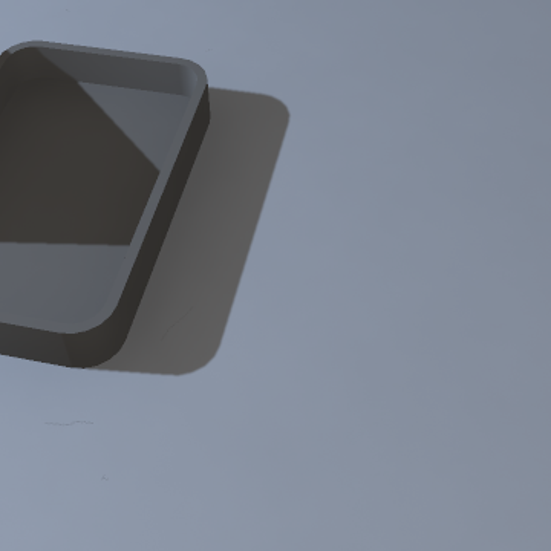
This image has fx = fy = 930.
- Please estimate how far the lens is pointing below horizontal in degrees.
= 51
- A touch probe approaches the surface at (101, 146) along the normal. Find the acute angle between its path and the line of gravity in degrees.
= 0
